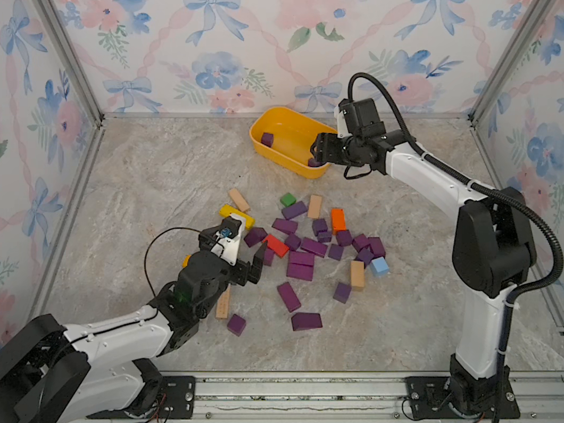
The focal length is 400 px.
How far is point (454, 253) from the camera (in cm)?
57.8
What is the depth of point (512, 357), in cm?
80.4
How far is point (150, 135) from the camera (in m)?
1.18
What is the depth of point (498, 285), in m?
0.53
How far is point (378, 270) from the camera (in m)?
0.90
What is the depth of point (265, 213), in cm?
101.9
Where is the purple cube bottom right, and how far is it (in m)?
(341, 294), 0.864 m
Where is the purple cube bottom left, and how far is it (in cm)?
(236, 323), 82.5 cm
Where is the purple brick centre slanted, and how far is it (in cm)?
(309, 246), 95.6 cm
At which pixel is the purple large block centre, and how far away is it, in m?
(301, 265), 0.915 m
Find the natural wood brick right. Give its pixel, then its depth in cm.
(358, 268), 90.4 cm
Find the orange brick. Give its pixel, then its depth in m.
(338, 217), 0.995 m
